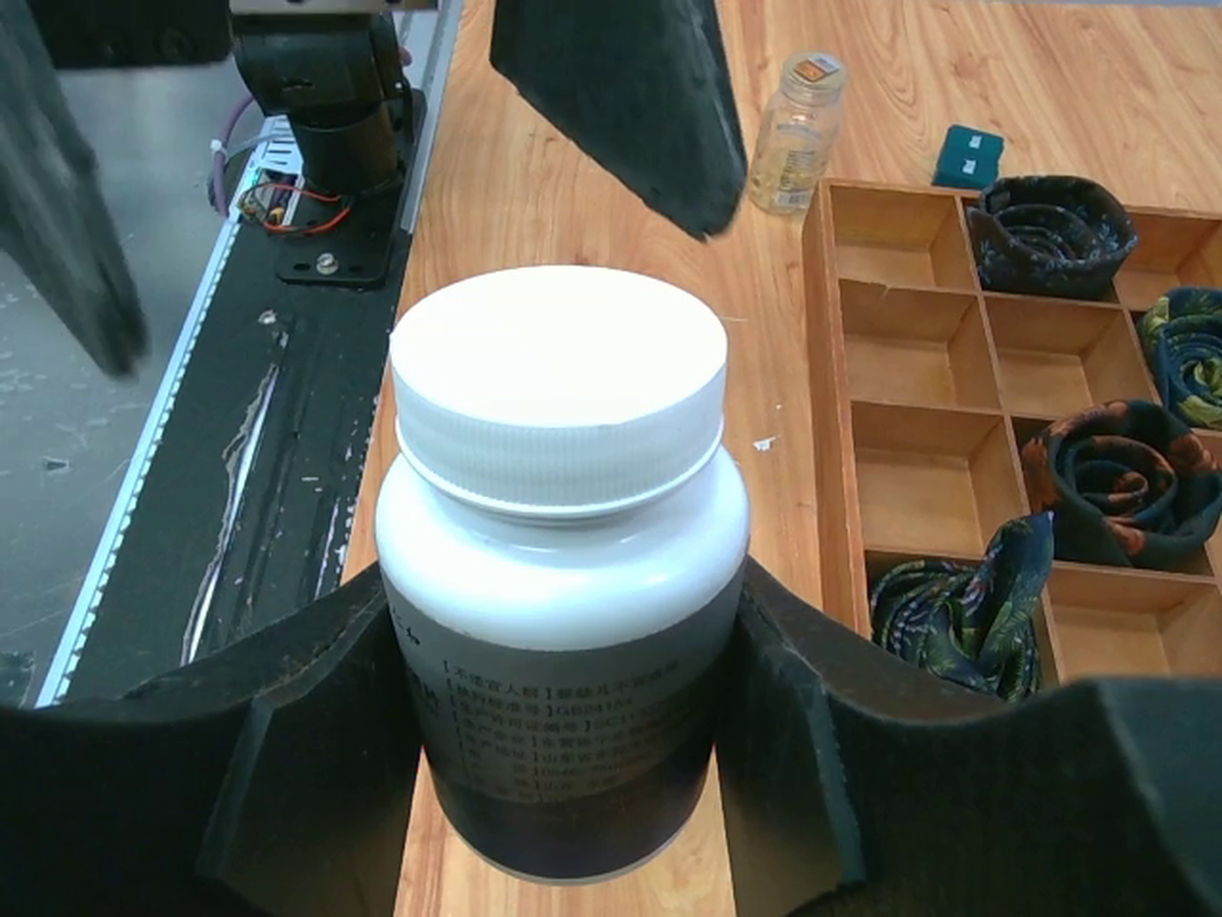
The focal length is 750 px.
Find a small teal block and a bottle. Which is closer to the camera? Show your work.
Small teal block: pixel (969, 161), depth ~ 52.2 cm
Bottle: pixel (562, 526), depth ~ 7.9 cm
Comparison: 7.9 < 52.2
Answer: bottle
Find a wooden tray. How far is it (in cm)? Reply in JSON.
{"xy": [940, 373], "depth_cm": 45.2}
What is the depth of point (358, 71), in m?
0.416
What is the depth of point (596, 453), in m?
0.073
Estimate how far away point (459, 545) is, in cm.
8.4
